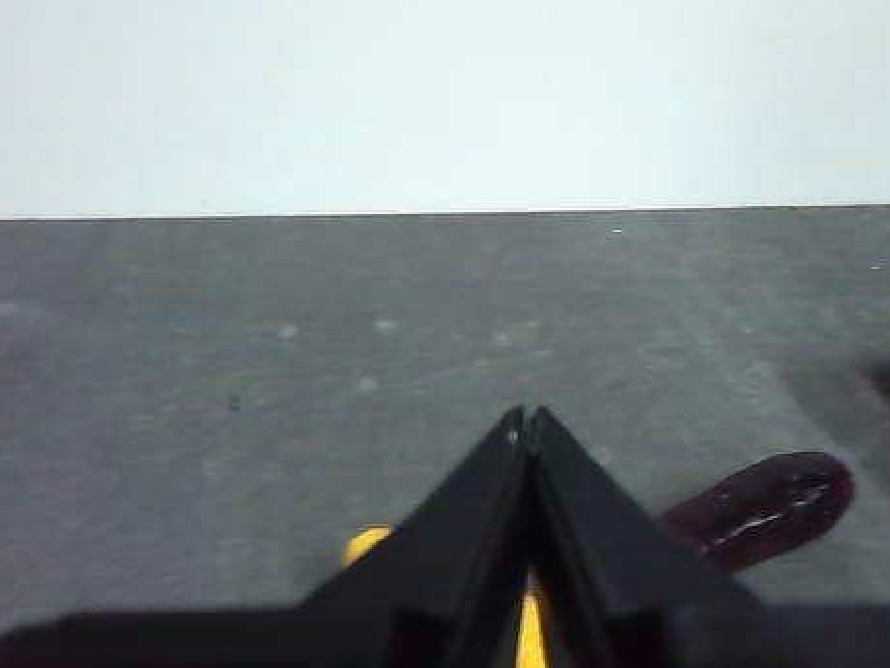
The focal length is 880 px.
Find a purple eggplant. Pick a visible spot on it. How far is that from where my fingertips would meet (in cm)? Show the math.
Where the fingertips would meet: pixel (526, 436), depth ≈ 13.3 cm
Purple eggplant: pixel (770, 509), depth ≈ 42.2 cm
Ahead = object depth - fingertip depth = 42.2 - 13.3 = 28.9 cm
Right of the fingertips ≈ 11.6 cm
Down from the fingertips ≈ 9.3 cm
Straight-line distance = √(ahead² + right² + down²) = √(28.9² + 11.6² + 9.3²) = 32.5 cm
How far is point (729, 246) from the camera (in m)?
0.772
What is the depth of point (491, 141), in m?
0.771
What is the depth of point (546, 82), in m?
0.760
